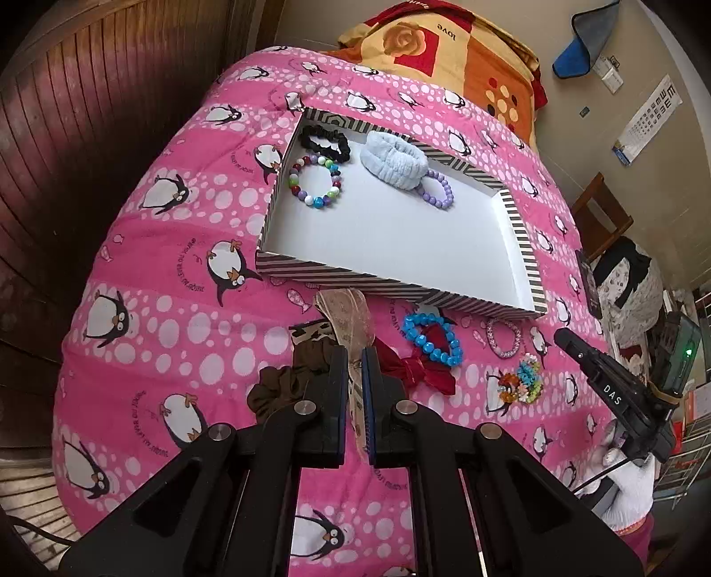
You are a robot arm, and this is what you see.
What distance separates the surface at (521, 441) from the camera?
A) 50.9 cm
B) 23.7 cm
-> B
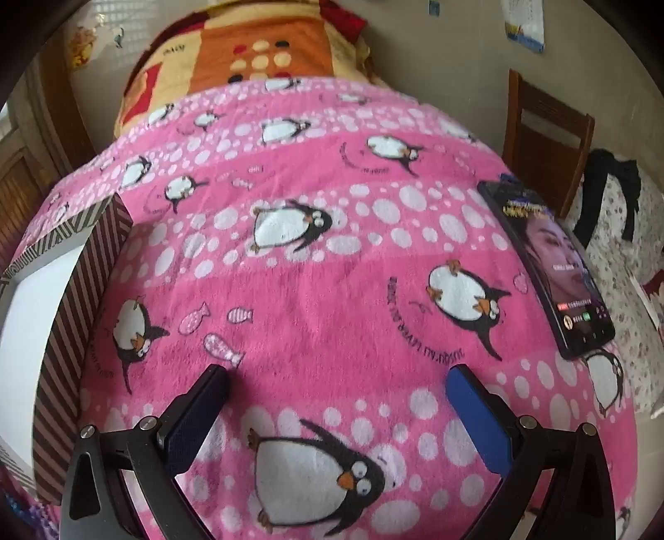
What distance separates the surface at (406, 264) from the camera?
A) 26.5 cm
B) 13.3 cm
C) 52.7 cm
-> B
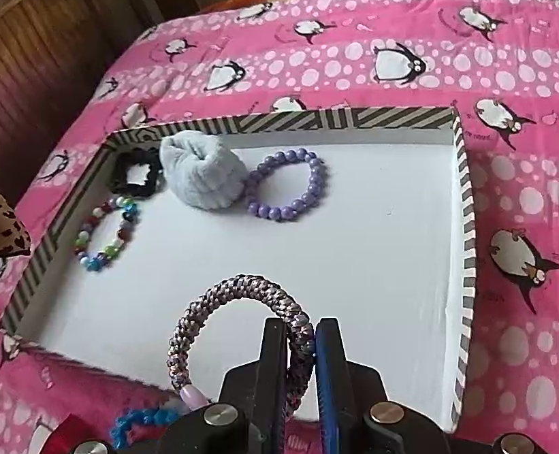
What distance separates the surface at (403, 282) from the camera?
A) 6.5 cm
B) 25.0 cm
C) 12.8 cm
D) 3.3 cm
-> B
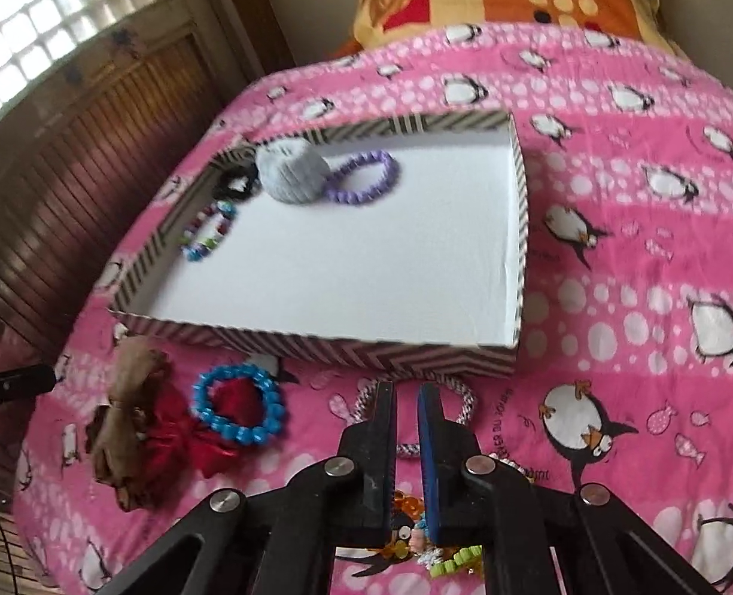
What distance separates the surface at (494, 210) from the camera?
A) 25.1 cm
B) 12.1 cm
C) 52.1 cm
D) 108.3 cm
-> A
